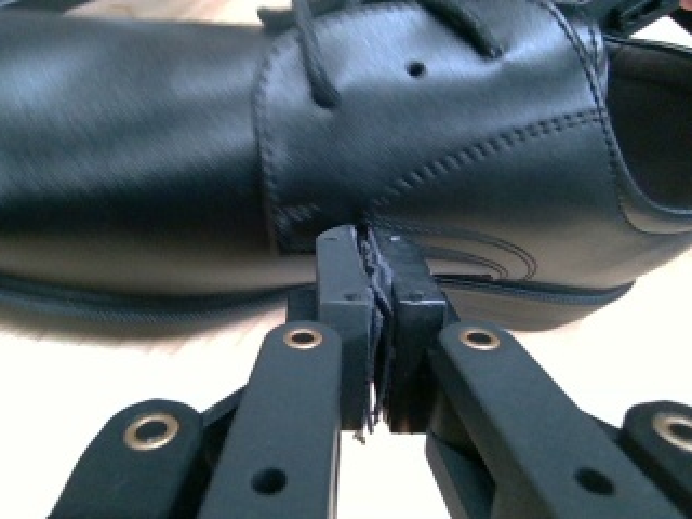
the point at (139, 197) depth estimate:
12 cm
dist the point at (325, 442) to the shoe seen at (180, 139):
9 cm
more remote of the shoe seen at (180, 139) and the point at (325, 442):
The shoe seen at (180, 139)
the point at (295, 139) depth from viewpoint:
12 cm
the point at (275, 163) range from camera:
12 cm
